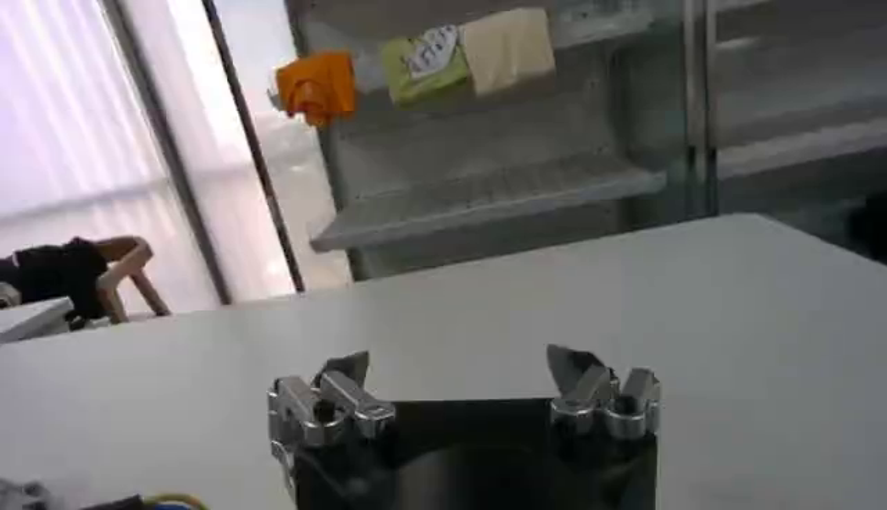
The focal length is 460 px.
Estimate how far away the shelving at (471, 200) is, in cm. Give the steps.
Physical size ≈ 85.7 cm
Endpoints: (327, 227), (642, 169)
Size in pixels = √((642 - 327)² + (227 - 169)²) = 320 px
Distance = focal length · physical size / size in pixels = 460 · 85.7 / 320 = 123.2 cm
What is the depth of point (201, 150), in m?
1.784
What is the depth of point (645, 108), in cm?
129.5
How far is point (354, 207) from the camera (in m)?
1.452
